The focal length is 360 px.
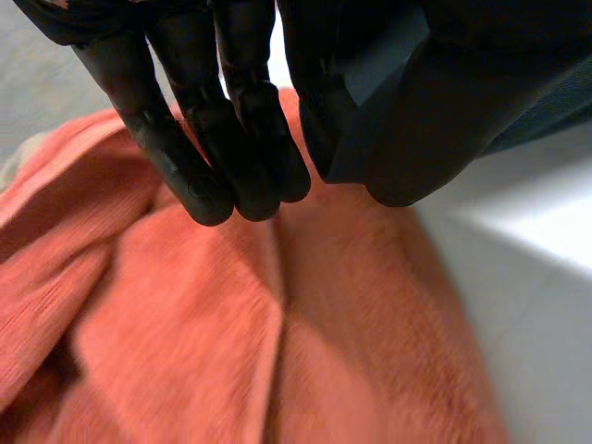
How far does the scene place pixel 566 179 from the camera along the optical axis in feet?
0.441

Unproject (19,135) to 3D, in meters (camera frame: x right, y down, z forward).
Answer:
(-0.362, -0.117, 0.471)

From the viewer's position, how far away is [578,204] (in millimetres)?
128

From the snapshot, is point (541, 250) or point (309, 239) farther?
point (309, 239)

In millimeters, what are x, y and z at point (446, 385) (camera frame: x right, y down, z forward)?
(46, 50, 111)

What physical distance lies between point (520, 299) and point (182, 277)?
0.149 metres

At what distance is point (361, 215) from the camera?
0.569ft

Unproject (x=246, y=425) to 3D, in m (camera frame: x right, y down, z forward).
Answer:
(-0.019, 0.077, 0.139)

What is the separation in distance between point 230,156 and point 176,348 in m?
0.104

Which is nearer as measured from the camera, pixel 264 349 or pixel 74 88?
pixel 264 349

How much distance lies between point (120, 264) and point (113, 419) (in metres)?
0.076

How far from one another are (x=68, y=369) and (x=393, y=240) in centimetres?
17.8

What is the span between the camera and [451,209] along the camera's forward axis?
0.154 m

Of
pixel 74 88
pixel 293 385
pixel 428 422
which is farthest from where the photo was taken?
pixel 74 88

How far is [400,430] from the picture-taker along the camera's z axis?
110mm

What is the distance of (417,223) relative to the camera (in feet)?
0.518

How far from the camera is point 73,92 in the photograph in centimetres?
48.0

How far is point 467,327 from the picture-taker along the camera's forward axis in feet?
0.411

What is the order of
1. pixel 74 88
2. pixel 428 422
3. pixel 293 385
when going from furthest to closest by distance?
pixel 74 88, pixel 293 385, pixel 428 422

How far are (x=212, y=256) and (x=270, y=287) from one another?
0.035 metres

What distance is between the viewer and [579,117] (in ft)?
0.472
